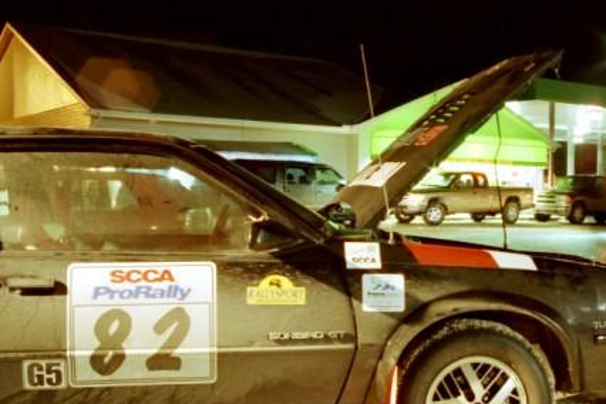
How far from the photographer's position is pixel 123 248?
11.1ft

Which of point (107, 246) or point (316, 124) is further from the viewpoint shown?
point (316, 124)

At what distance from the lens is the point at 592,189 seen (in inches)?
779

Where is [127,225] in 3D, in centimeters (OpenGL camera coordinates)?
(-81, -11, -357)

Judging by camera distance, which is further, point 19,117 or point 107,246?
point 19,117

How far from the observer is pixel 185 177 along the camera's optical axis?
3587 mm

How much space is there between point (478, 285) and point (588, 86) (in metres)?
20.0

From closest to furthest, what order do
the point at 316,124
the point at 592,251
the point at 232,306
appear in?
the point at 232,306 < the point at 592,251 < the point at 316,124

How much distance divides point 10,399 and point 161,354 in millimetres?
618

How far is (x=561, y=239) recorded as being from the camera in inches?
610

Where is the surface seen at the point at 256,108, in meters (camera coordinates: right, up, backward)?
(-1.24, 2.57, -20.59)

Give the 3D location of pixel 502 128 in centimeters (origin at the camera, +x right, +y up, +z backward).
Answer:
(639, 234, -2314)

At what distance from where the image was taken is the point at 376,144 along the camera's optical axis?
21.9 meters

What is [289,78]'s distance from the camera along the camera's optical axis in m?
24.2

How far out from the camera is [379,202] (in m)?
6.71

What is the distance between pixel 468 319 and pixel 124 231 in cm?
163

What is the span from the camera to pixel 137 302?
127 inches

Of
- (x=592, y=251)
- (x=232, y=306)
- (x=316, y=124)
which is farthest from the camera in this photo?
(x=316, y=124)

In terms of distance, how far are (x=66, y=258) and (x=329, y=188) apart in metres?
14.5

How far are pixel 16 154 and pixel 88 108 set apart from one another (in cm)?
1473

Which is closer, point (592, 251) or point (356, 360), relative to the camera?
point (356, 360)

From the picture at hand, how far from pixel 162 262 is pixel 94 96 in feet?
52.1

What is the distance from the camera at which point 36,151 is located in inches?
136
